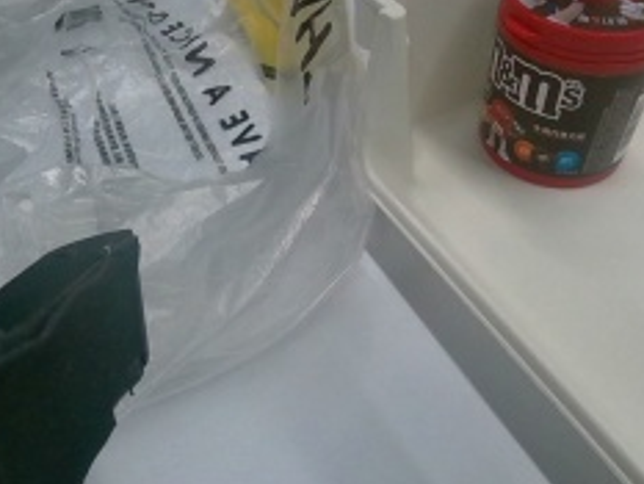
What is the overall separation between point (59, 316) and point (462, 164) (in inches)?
8.37

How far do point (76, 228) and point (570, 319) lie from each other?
0.172 metres

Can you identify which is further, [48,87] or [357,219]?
[48,87]

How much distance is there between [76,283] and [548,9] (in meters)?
0.186

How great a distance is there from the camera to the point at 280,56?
283 millimetres

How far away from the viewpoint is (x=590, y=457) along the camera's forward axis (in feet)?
0.516

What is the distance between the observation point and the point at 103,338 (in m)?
0.076

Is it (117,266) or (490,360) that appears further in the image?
(490,360)

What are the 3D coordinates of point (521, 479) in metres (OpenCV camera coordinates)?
(0.059, 0.070, 0.175)

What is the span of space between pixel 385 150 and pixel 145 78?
14.3 centimetres

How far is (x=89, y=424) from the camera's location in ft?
0.245

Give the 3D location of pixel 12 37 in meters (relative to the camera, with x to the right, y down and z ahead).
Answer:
(-0.142, -0.095, 0.285)

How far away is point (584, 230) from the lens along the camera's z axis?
23.0cm

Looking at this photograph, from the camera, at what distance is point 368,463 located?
0.593ft

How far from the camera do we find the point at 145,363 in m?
0.087

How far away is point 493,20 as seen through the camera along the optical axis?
0.819 ft

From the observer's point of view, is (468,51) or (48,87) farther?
(48,87)

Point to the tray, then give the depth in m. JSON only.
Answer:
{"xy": [628, 344], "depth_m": 0.199}
